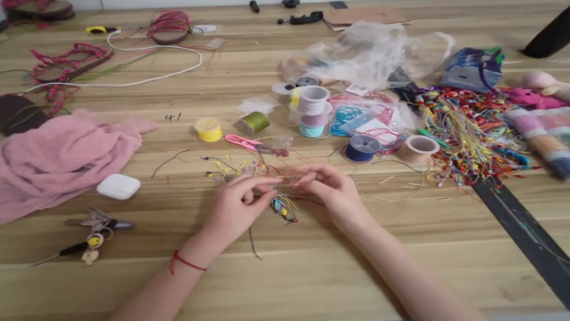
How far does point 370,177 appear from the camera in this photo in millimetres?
450

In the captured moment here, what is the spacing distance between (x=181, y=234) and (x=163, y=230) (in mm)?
29

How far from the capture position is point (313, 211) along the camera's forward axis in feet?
1.31

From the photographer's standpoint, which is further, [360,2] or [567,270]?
[360,2]

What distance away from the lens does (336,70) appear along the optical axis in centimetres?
54.5

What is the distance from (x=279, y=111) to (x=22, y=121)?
502mm

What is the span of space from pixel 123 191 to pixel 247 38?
26.12 inches

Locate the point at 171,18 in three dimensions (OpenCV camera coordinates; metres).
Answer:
(-0.352, -0.584, 0.731)

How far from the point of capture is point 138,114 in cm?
50.6

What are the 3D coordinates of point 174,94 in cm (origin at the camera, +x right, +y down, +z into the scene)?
(-25.4, -19.9, 56.0)

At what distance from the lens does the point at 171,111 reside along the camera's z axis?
1.714ft

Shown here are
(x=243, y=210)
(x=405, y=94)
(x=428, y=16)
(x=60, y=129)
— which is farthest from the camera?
(x=428, y=16)

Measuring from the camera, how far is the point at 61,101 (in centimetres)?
52.0

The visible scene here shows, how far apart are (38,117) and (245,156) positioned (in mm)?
446

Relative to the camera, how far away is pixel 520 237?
0.41m

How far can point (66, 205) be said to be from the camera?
0.39m

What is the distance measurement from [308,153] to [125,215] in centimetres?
32.2

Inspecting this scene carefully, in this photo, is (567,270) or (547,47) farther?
(547,47)

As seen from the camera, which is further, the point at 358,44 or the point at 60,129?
the point at 358,44

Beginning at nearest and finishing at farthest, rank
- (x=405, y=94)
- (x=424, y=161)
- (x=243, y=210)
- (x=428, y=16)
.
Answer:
(x=243, y=210), (x=424, y=161), (x=405, y=94), (x=428, y=16)

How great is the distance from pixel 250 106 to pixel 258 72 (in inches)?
6.53

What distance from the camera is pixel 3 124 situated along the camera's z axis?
42.2 cm

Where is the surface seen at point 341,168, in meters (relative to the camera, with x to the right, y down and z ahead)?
(0.093, 0.017, 0.458)
